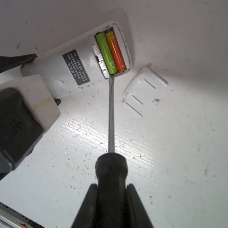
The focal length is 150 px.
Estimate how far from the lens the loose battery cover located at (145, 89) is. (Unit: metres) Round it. Approximately 0.18 m.
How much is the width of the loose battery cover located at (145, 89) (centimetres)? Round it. I'd put it at 4 cm.
